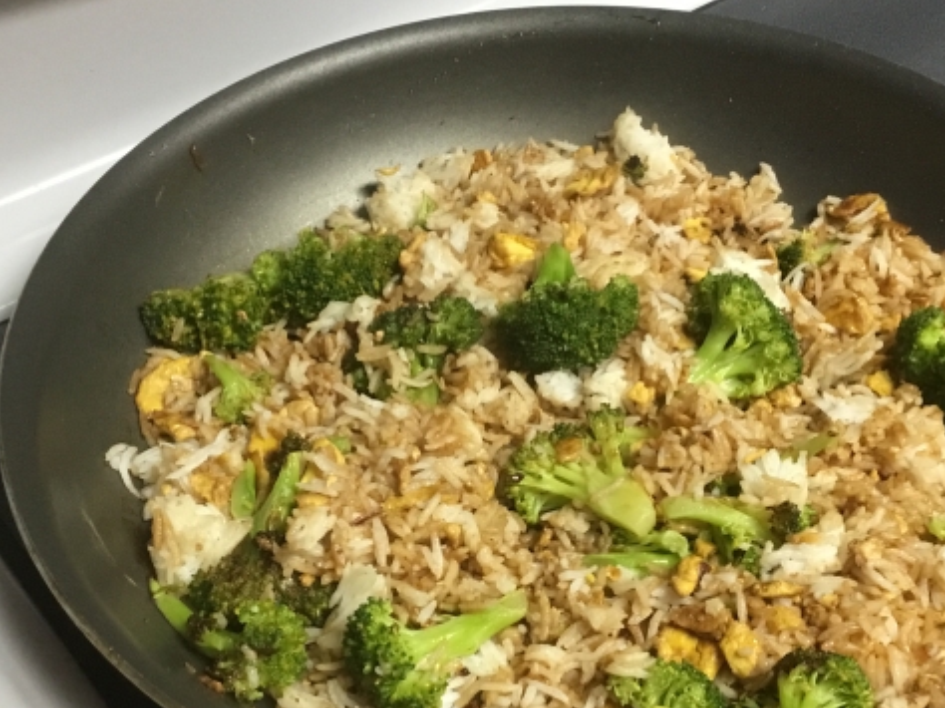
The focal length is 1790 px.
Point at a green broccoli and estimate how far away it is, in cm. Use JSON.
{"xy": [417, 653], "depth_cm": 44.6}
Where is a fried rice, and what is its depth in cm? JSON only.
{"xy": [698, 437], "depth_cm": 48.4}
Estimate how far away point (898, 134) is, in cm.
53.7
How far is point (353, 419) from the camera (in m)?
0.494
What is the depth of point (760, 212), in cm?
54.4
